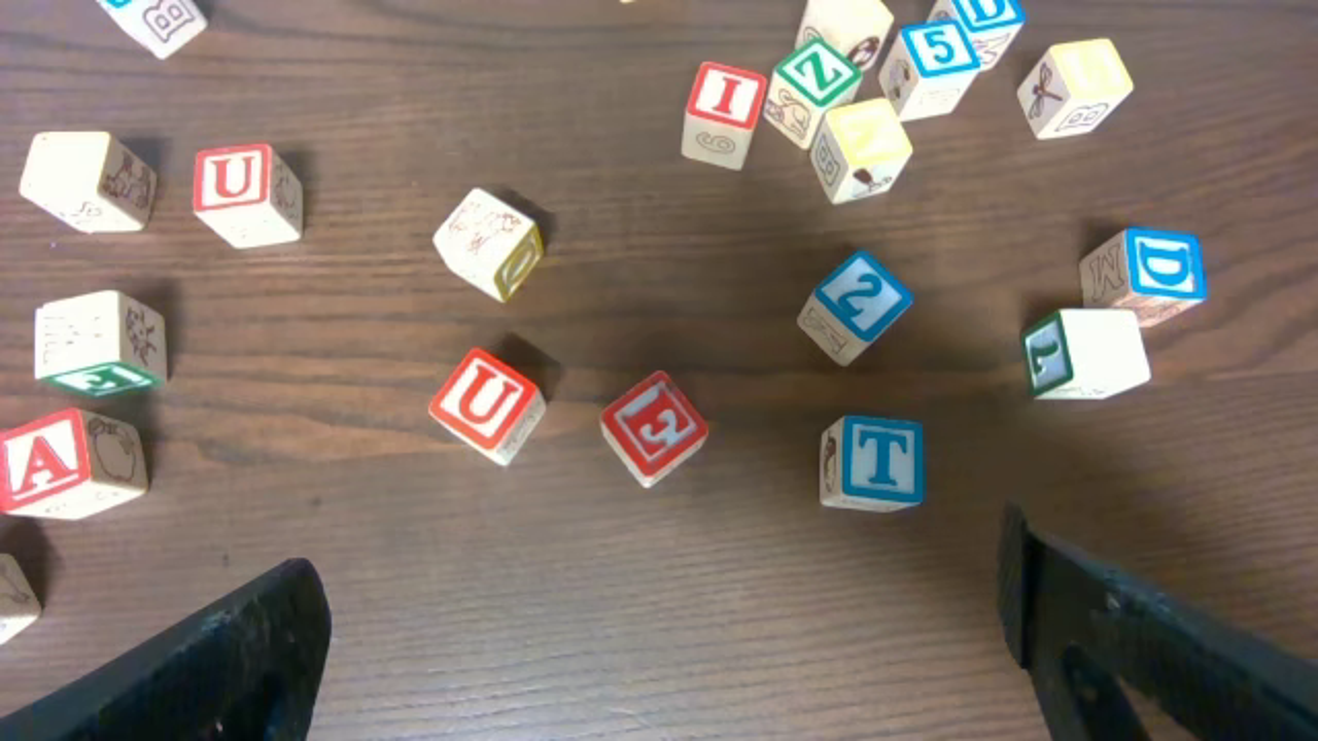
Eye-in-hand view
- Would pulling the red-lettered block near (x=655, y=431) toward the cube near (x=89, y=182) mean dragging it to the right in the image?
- No.
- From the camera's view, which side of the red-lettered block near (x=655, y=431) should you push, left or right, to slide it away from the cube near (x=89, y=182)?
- Left.
